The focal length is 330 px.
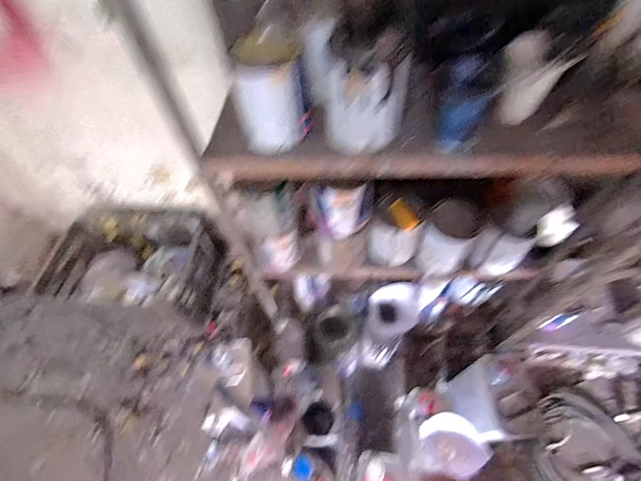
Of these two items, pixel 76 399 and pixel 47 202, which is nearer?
pixel 76 399

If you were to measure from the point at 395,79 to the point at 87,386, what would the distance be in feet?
4.221

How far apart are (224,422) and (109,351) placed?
1.583 feet

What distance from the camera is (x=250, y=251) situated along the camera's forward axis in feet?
2.500

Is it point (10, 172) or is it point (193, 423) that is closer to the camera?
point (193, 423)

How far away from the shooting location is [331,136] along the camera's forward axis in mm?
495

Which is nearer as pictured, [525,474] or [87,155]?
[525,474]

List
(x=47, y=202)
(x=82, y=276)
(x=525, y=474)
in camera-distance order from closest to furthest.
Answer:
(x=525, y=474)
(x=82, y=276)
(x=47, y=202)

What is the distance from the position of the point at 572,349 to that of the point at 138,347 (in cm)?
141.7

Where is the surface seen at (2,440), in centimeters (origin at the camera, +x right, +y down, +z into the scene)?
(-109.2, 68.7, 113.0)

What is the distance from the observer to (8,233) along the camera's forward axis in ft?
4.296

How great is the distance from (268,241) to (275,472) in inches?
28.09

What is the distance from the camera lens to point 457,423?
2.405 ft

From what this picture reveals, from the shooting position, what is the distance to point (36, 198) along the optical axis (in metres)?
1.361

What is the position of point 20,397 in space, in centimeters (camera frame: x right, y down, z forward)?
(-105.7, 55.3, 115.8)

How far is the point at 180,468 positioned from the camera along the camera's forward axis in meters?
0.957

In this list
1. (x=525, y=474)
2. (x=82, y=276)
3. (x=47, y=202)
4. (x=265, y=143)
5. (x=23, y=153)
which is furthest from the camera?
(x=47, y=202)

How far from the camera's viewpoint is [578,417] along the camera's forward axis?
0.971 metres

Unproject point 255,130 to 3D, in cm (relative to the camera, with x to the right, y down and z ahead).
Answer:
(-10.0, -16.8, 50.0)

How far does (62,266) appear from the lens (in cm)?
111.7

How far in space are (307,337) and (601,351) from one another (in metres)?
0.925

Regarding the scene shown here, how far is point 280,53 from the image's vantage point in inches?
18.08

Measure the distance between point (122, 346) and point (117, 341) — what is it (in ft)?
0.089
